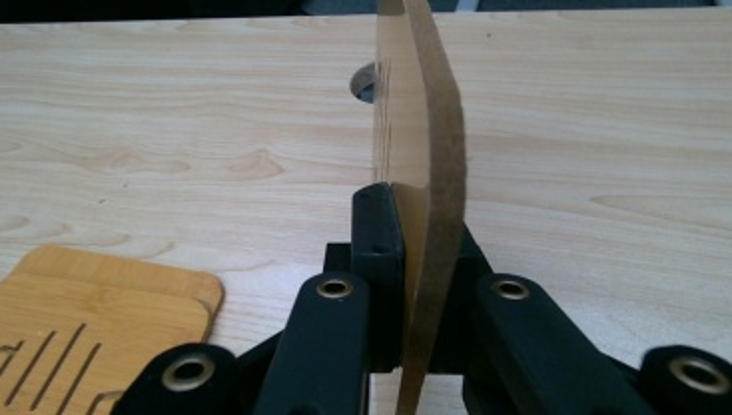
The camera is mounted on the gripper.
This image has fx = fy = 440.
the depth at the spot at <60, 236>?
27 cm
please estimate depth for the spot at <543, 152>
24 cm
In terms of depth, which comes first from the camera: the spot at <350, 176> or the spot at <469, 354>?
the spot at <469, 354>
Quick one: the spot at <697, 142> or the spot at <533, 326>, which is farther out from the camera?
the spot at <697, 142>
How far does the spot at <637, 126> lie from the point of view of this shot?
24 cm
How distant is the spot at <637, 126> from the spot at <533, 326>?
22 cm
